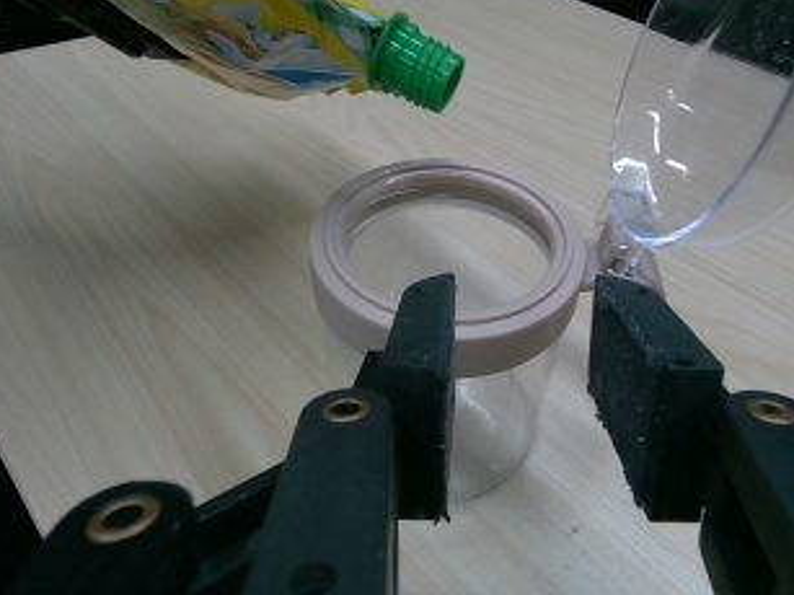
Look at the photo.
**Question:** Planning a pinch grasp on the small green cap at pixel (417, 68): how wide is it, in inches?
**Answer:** 0.6 in

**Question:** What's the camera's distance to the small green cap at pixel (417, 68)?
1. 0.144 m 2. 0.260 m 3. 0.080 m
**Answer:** 1

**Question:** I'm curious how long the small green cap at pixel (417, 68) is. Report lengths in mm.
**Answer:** 23 mm

